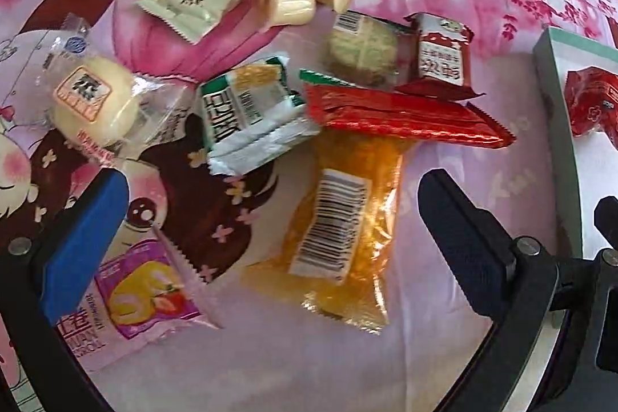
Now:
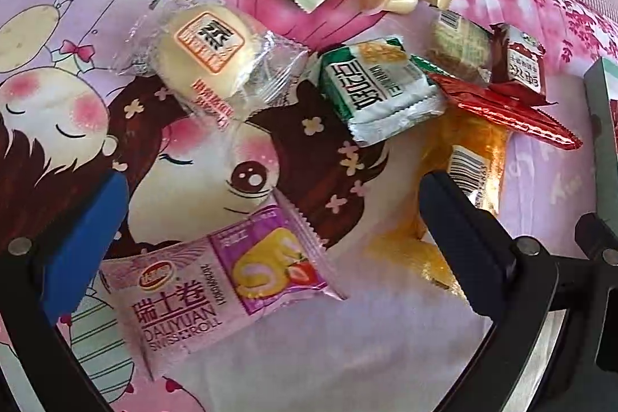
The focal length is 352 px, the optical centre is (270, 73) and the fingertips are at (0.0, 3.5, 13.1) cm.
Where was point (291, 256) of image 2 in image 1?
[159, 287]
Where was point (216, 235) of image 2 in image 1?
[99, 268]
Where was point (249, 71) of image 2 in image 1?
[120, 116]
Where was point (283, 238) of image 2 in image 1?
[152, 270]
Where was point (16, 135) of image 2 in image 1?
out of view
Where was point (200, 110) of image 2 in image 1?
[90, 155]
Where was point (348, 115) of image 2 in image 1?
[209, 149]
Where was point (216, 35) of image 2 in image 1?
[87, 87]
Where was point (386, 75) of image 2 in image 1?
[251, 101]
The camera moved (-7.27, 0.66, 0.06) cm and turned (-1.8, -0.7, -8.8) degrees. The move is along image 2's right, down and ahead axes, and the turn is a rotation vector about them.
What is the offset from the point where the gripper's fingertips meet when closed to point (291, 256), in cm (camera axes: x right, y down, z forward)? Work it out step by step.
In image 1: (159, 287)
Lens distortion: too large to triangulate
Depth by eye: about 13.7 cm
Right of the camera: about 0.9 cm
Down from the camera: about 7.9 cm
From the fingertips = (right, down, depth) - fingertips = (0.9, 7.9, 13.7) - (0.0, 3.5, 13.1) = (0.9, 4.4, 0.6) cm
If I closed now, would that point be between the fingertips? no
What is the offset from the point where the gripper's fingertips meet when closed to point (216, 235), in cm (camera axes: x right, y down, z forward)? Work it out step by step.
In image 1: (99, 268)
Lens distortion: too large to triangulate
Depth by eye: about 14.2 cm
Right of the camera: about -2.4 cm
Down from the camera: about 7.1 cm
From the fingertips = (right, down, depth) - fingertips = (-2.4, 7.1, 14.2) - (0.0, 3.5, 13.1) = (-2.4, 3.6, 1.1) cm
If I closed now, would that point be between the fingertips? no
